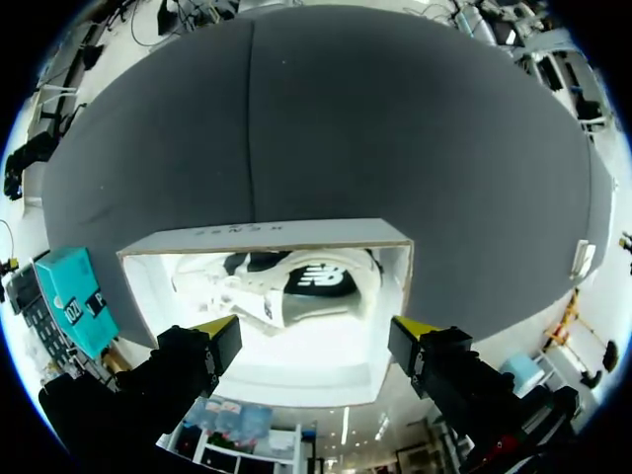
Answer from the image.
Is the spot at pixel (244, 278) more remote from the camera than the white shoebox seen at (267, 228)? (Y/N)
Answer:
N
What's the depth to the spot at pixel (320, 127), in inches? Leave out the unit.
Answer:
9.5
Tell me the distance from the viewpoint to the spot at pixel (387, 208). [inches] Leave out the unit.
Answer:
10.6
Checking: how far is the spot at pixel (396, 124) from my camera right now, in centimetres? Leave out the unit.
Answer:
23.6
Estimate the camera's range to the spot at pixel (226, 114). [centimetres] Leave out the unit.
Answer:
23.3
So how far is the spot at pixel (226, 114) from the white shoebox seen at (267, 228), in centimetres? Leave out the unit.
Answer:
17.8
